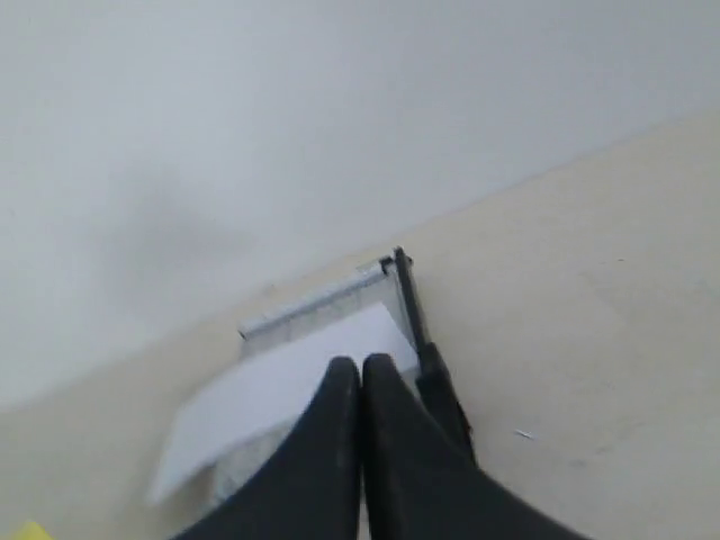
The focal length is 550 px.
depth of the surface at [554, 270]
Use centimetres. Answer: About 50.5 centimetres.
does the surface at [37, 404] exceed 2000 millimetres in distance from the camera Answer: No.
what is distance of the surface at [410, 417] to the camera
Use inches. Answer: About 3.5 inches.
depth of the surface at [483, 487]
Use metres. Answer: About 0.070 metres.
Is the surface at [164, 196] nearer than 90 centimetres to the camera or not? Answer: Yes.
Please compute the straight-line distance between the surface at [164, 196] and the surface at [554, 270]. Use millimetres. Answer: About 455 millimetres.
